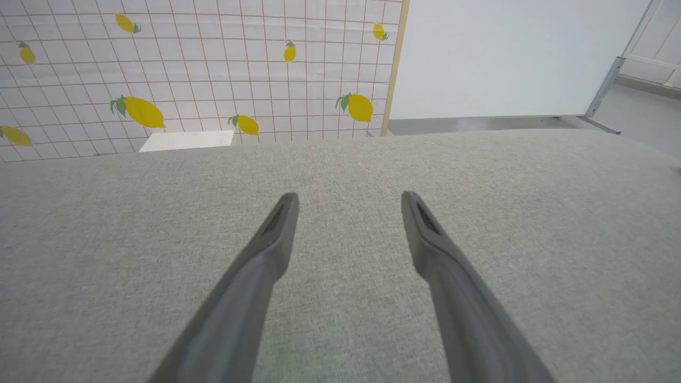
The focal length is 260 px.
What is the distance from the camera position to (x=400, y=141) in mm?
306

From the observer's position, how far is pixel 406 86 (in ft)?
3.15

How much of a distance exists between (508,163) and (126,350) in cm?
34.2

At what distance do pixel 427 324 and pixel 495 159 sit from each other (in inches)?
8.61

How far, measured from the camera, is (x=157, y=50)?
1.988ft

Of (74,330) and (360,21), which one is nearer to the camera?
(74,330)

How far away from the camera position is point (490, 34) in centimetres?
90.6

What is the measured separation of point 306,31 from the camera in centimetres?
64.9

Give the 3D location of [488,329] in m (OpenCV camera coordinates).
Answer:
(0.037, 0.036, 0.063)

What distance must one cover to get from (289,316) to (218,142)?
2.194 ft

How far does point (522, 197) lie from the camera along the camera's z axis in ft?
0.75

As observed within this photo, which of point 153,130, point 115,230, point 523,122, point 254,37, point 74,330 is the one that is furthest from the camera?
point 523,122

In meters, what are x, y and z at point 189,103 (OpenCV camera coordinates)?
(-0.398, -0.212, 0.696)

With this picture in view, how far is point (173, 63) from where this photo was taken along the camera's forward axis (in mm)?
629

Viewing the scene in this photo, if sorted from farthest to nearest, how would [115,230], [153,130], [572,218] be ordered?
1. [153,130]
2. [572,218]
3. [115,230]

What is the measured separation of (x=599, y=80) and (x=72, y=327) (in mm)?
1768

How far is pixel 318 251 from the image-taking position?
16.9 cm

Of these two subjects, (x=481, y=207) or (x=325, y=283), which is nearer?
(x=325, y=283)

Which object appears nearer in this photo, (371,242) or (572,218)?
(371,242)

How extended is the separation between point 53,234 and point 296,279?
6.75 inches

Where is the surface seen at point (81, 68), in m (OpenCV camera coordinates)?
(-0.609, -0.270, 0.591)

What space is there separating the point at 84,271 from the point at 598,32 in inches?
63.27

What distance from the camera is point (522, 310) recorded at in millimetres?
144
